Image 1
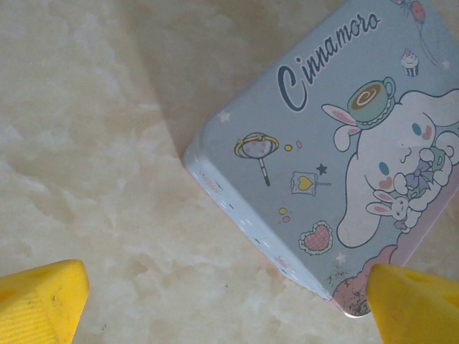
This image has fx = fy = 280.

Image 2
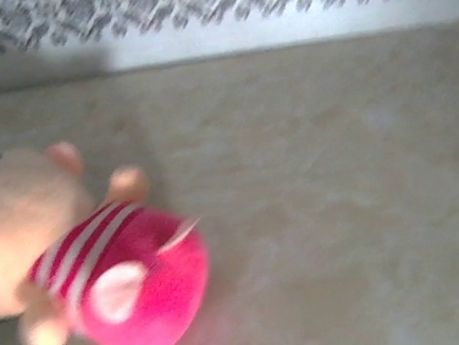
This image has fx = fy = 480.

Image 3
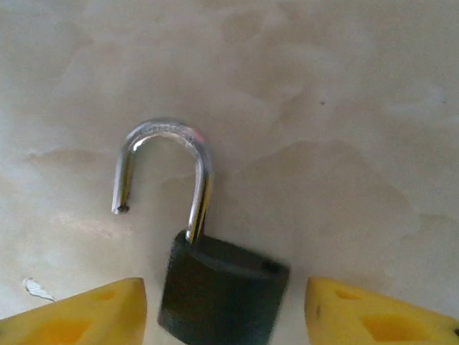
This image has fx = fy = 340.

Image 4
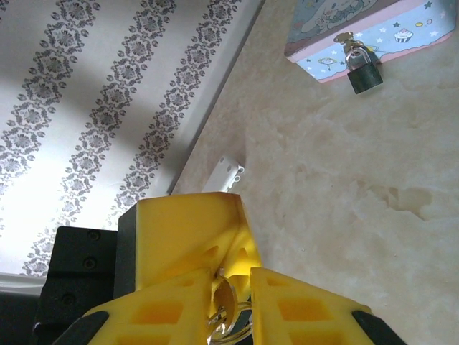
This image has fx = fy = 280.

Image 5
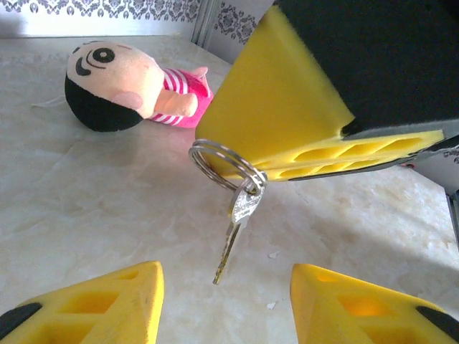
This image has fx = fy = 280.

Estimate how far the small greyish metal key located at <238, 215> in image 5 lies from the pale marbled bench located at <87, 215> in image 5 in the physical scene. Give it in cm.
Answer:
Around 20.0 centimeters.
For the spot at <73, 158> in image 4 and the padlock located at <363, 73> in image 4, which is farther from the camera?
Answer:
It's the spot at <73, 158> in image 4.
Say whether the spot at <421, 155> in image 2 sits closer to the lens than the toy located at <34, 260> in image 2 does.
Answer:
No
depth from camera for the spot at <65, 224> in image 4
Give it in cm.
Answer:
It's 69.9 centimeters away.
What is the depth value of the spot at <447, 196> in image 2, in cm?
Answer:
The spot at <447, 196> in image 2 sits about 33.7 centimeters away.
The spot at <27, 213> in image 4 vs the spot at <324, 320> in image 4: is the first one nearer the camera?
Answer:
No
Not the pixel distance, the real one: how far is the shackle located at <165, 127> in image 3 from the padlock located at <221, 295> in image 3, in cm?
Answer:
That's roughly 4.6 centimeters.
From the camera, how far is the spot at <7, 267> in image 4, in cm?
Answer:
Estimated at 67.1 centimeters.
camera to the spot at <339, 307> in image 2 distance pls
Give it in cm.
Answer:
I'd say 28.9 centimeters.
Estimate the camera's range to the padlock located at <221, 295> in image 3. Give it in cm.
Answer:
Looks like 8.7 centimeters.
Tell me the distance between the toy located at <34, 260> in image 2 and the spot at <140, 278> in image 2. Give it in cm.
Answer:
About 6.1 centimeters.
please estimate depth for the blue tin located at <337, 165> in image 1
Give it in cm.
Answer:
I'd estimate 14.4 centimeters.
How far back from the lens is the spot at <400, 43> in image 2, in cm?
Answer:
It's 47.6 centimeters away.
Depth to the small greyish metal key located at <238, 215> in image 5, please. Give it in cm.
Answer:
Around 8.1 centimeters.
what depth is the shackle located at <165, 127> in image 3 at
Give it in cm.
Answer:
8.9 centimeters.
